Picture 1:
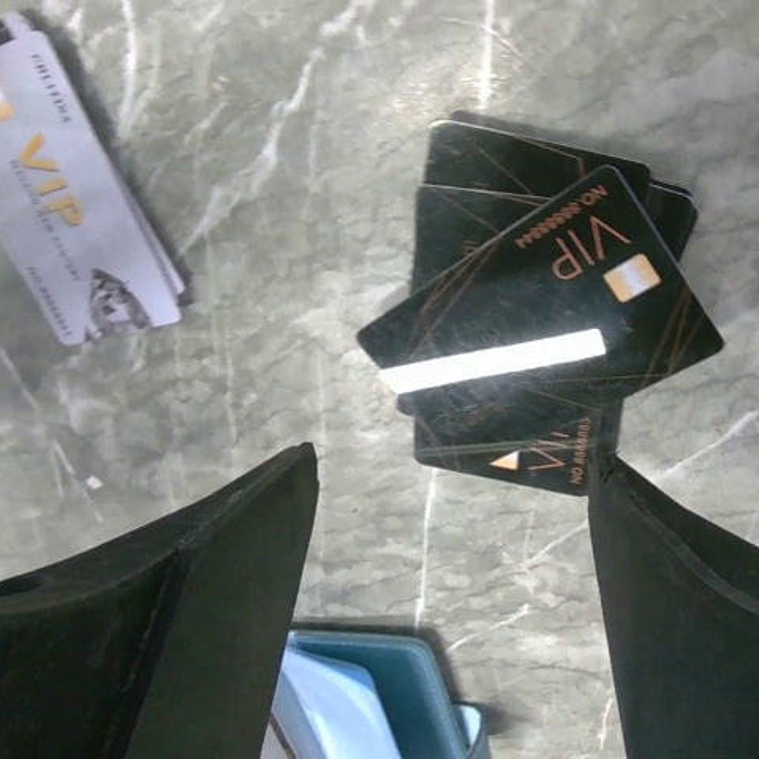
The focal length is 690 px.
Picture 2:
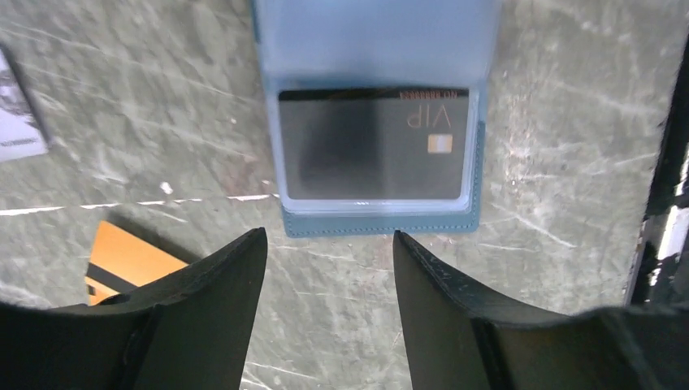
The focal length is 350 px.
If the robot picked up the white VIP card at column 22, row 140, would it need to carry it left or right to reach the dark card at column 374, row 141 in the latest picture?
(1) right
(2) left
1

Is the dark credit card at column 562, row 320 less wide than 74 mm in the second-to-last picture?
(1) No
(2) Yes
2

